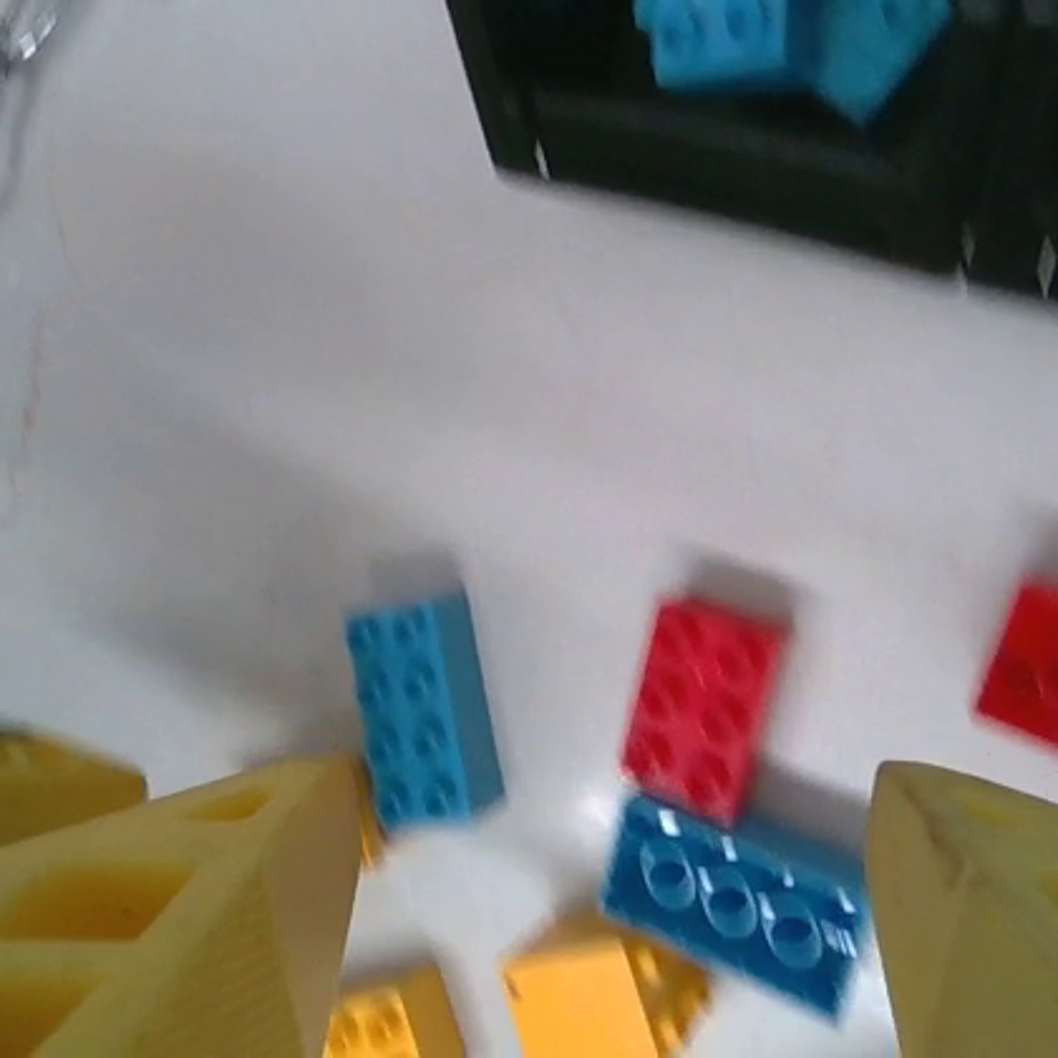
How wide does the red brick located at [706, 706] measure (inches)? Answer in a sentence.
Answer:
The span of the red brick located at [706, 706] from edge to edge is 1.3 in.
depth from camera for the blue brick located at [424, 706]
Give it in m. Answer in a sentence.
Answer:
Looking through the camera, the blue brick located at [424, 706] is about 0.278 m away.
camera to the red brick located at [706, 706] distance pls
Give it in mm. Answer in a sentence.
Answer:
From where the picture was taken, the red brick located at [706, 706] is about 243 mm away.
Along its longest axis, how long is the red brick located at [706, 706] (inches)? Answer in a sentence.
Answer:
End to end, the red brick located at [706, 706] spans about 2.0 in.
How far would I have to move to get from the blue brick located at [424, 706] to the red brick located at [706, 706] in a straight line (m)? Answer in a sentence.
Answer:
Between the blue brick located at [424, 706] and the red brick located at [706, 706], the distance is 0.084 m.
